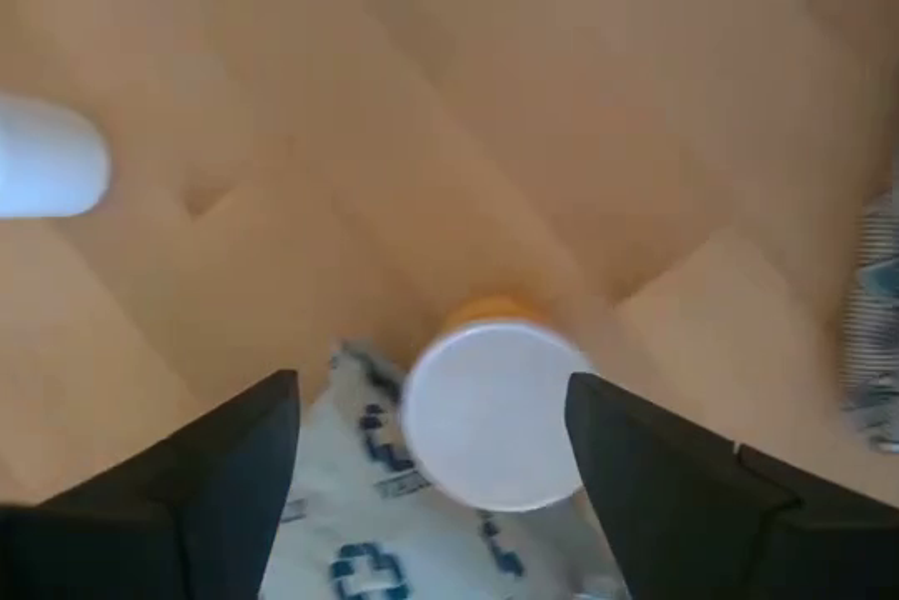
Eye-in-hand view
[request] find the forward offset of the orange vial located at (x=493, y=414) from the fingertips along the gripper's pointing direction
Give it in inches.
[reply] 0.2
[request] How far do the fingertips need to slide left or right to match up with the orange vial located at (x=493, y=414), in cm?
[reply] right by 1.3
